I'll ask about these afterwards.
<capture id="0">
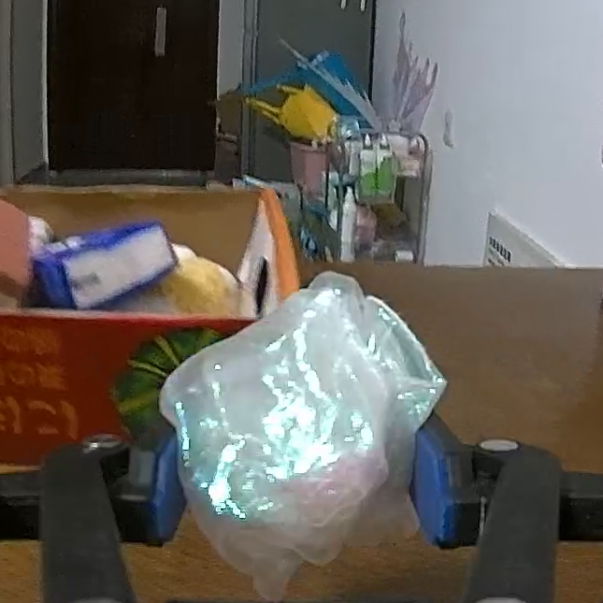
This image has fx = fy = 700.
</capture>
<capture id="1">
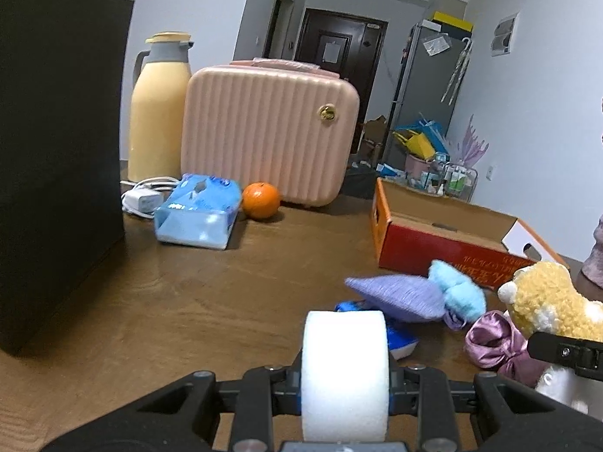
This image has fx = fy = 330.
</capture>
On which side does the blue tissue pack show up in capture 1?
left

